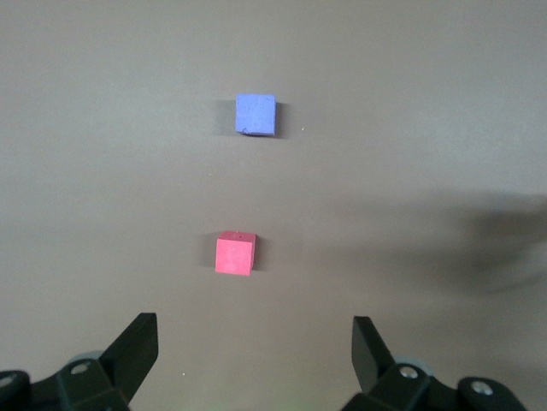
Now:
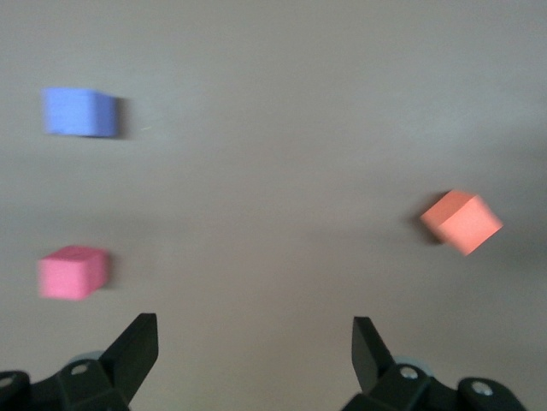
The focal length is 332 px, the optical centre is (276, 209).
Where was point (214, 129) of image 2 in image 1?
[361, 128]
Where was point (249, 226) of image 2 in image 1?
[387, 211]
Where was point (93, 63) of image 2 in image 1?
[261, 76]
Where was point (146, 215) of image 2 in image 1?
[298, 204]
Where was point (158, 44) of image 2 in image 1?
[316, 58]
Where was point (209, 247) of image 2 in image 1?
[352, 231]
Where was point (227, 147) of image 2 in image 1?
[371, 143]
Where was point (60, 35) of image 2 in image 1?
[235, 55]
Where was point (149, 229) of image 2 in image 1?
[299, 216]
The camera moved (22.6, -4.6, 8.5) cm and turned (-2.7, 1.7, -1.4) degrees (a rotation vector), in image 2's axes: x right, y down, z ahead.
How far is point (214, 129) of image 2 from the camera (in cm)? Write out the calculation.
In image 1: (361, 128)
Lens distortion: small
Corrected for the turn = (361, 128) rotated by (2.7, -1.7, 1.4) degrees = (354, 114)
Shift in x = 354 - 214 = 140 px
Pixels from centre = 354 - 276 = 78 px
Depth = (focal length * move right - pixels from centre * move ahead) / shift = (332 * 22.6 - 78 * 8.5) / 140 = (7503.2 - 663) / 140 = 6840.2 / 140 = 48.9 cm
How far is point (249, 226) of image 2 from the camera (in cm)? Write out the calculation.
In image 1: (387, 211)
Lens distortion: small
Corrected for the turn = (387, 211) rotated by (2.7, -1.7, 1.4) degrees = (376, 198)
Shift in x = 376 - 249 = 127 px
Pixels from centre = 376 - 276 = 100 px
Depth = (focal length * move right - pixels from centre * move ahead) / shift = (332 * 22.6 - 100 * 8.5) / 127 = (7503.2 - 850) / 127 = 6653.2 / 127 = 52.4 cm
